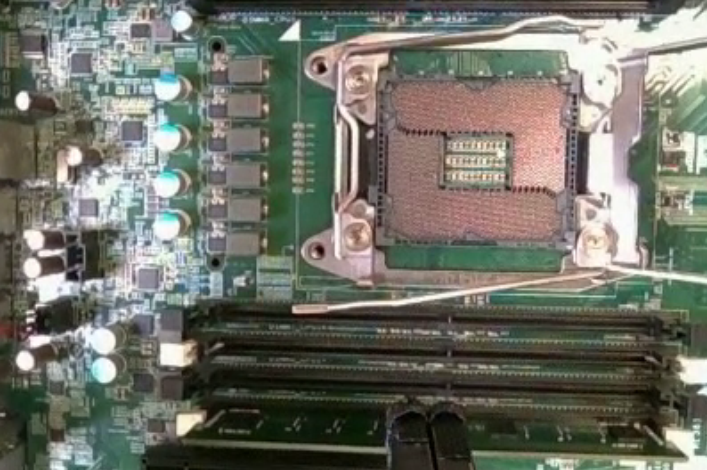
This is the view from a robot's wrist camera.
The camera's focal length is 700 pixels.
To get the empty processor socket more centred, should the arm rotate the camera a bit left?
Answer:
no
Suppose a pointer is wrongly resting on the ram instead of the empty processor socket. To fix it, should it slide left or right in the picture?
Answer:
right
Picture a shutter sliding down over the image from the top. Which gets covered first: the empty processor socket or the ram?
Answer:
the empty processor socket
